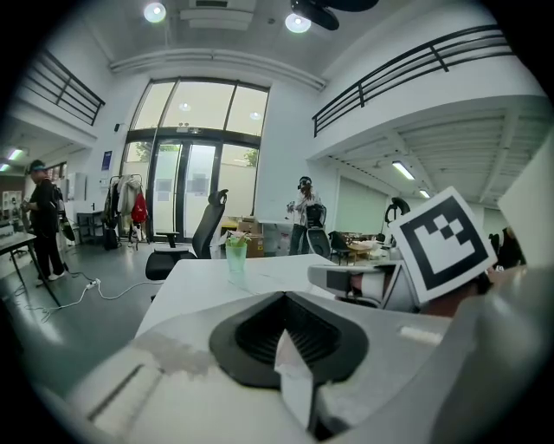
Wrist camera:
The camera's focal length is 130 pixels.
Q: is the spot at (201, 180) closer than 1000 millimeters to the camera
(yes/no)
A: no
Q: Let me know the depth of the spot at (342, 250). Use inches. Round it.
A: 130 inches
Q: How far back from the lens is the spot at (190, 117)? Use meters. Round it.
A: 2.26 meters
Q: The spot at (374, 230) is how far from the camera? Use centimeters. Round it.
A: 452 centimeters
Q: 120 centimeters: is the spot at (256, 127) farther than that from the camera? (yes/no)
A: yes
